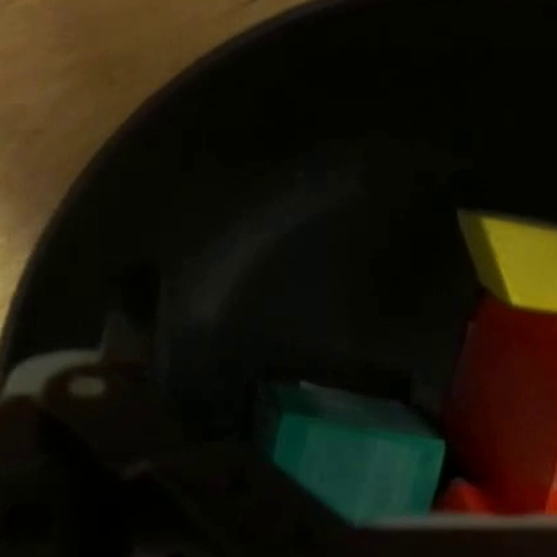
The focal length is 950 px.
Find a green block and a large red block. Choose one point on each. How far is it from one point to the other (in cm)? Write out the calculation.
Green block: pixel (361, 464), depth ~ 20.5 cm
Large red block: pixel (521, 412), depth ~ 20.4 cm
Difference in the image plane ~ 3.6 cm
Depth difference = 20.5 - 20.4 = 0.1 cm
Straight-line distance = sqrt(difference in the image plane**2 + depth difference**2) = sqrt(3.6**2 + 0.1**2) = 3.6 cm
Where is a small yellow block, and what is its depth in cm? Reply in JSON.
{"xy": [540, 270], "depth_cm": 21.2}
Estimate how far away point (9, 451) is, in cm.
11.2
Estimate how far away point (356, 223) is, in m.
0.227
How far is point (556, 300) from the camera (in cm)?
20.7
